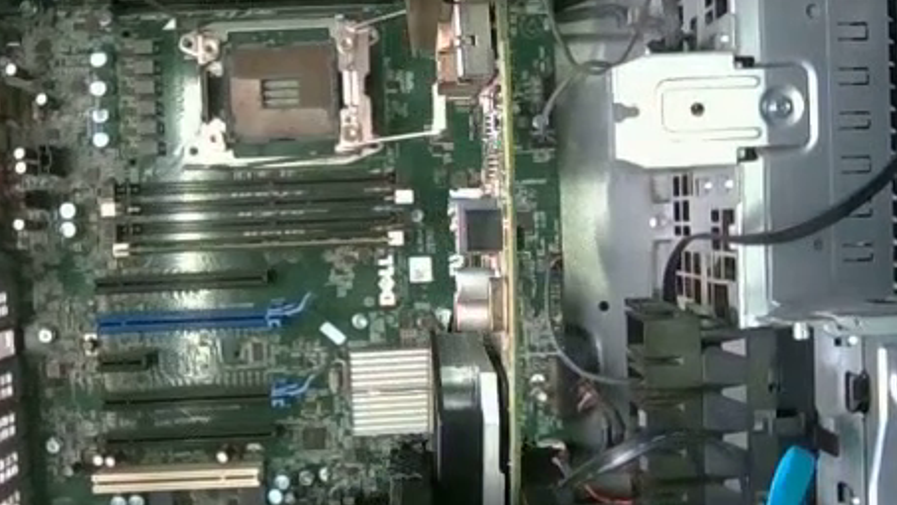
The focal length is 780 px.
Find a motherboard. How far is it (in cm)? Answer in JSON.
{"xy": [260, 191], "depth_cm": 40.7}
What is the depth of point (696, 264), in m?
0.391
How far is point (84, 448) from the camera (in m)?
0.411
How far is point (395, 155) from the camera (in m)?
0.409
